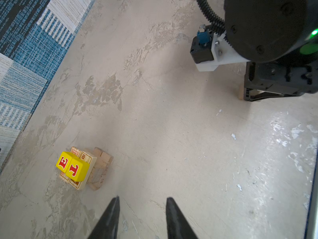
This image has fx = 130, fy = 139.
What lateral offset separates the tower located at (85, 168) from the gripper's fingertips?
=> 0.103 m to the left.
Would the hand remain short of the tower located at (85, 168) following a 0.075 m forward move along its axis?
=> Yes.
